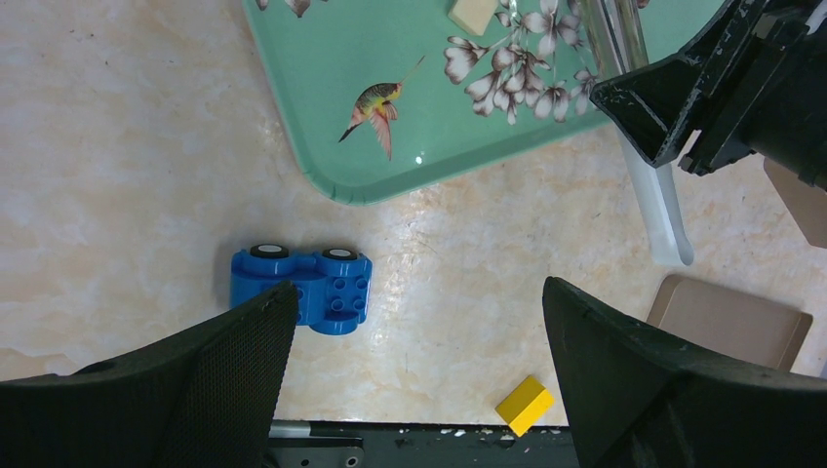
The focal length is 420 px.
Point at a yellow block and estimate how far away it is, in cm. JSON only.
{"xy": [530, 400], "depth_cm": 40.5}
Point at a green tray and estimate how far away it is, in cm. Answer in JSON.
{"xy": [351, 46], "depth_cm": 27.8}
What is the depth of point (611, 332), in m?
0.10
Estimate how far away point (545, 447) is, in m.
0.46
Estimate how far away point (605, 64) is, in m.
0.32
